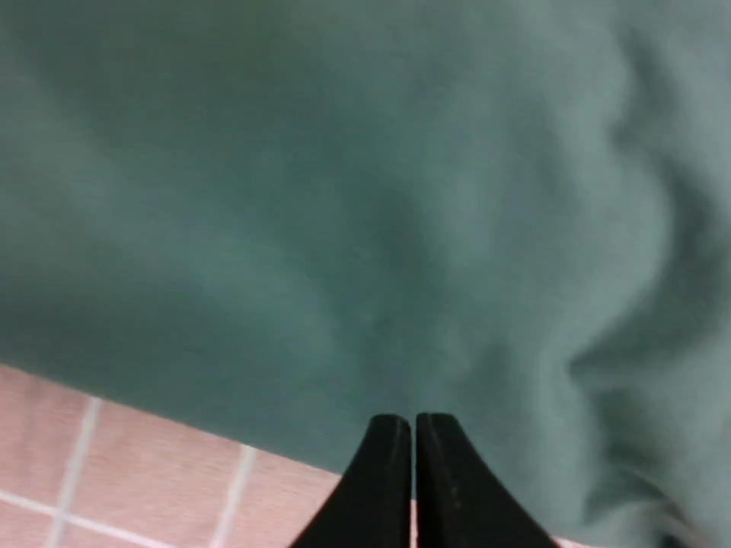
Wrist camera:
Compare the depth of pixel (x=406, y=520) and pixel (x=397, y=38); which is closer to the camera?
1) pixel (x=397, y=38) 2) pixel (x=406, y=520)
2) pixel (x=406, y=520)
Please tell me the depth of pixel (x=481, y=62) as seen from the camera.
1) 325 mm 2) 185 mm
2) 185 mm
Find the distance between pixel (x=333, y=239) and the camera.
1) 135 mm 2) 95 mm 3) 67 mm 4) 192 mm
4) 192 mm
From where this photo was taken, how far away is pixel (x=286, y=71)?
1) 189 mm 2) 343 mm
1) 189 mm
